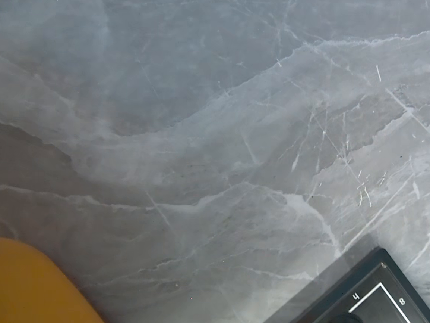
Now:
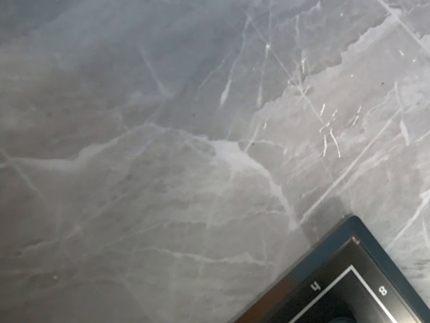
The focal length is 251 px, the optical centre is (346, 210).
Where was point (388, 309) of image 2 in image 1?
[405, 315]
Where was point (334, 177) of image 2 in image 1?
[366, 220]
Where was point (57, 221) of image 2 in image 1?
[181, 247]
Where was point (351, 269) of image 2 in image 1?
[380, 285]
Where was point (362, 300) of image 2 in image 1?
[388, 307]
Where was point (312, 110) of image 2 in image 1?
[353, 174]
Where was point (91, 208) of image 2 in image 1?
[204, 238]
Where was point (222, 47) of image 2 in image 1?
[294, 133]
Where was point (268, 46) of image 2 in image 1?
[324, 132]
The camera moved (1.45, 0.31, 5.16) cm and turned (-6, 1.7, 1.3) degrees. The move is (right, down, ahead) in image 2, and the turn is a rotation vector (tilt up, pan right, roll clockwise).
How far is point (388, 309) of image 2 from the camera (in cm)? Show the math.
Same point in image 1: (405, 315)
Lens distortion: small, but non-square pixels can throw off triangulation
Depth ≈ 10.6 cm
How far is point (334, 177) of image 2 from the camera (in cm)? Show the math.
Same point in image 1: (366, 220)
Lens distortion: small
Corrected for the turn = (366, 220) rotated by (6, -1.7, -1.3) degrees = (358, 193)
Shift in x = 358 - 334 = 24 px
Pixels from centre = 358 - 346 = 12 px
Depth = (focal length * move right - pixels from centre * move ahead) / shift = (251 * 1.45 - 12 * 5.16) / 24 = (363.95 - 61.92) / 24 = 302.03 / 24 = 12.6 cm
